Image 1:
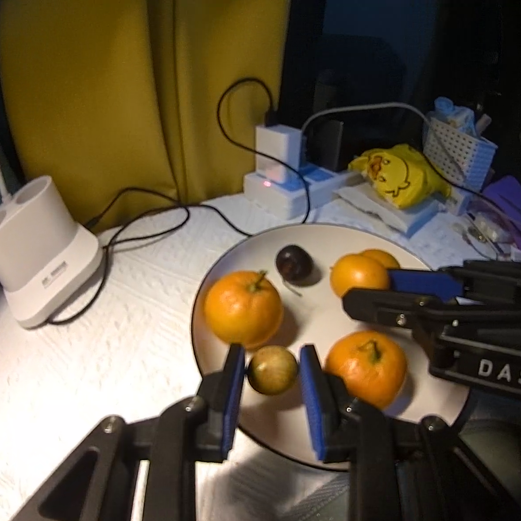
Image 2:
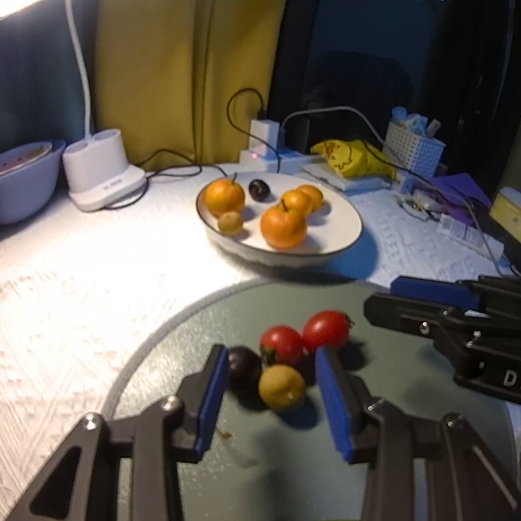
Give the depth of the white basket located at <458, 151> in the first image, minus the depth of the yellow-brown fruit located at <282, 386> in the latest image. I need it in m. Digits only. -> 0.15
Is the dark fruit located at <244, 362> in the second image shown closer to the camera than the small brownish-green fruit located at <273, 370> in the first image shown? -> No
